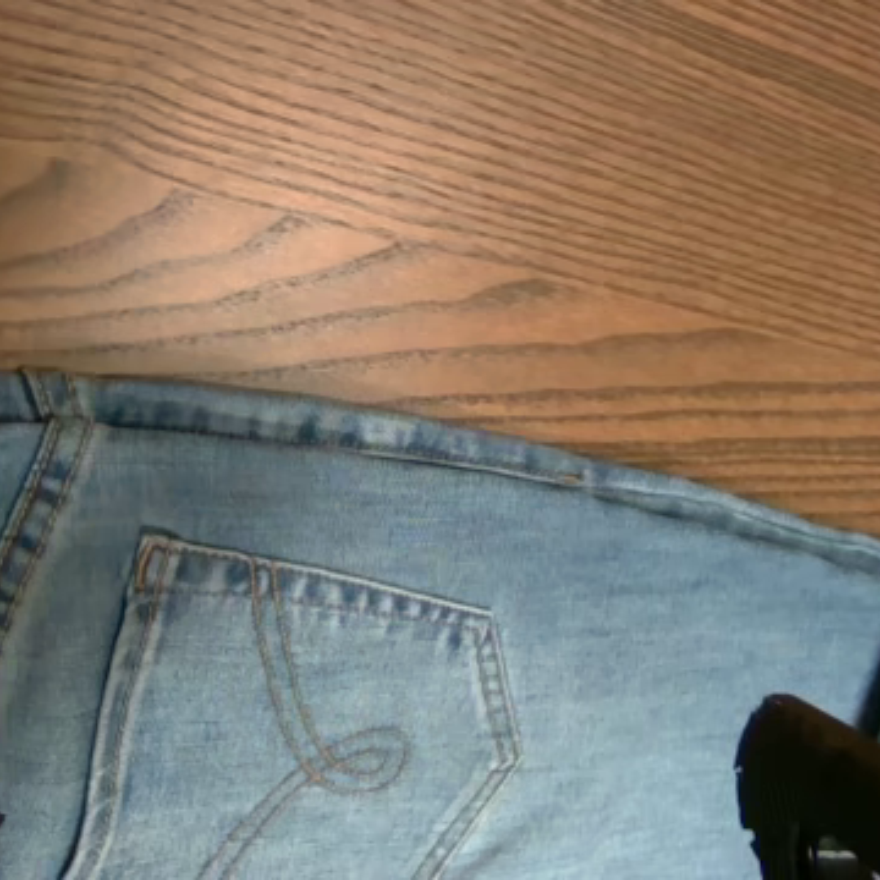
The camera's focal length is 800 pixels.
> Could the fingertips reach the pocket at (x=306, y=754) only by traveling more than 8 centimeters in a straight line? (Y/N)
Y
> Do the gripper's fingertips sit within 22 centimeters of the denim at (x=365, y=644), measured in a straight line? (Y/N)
Y
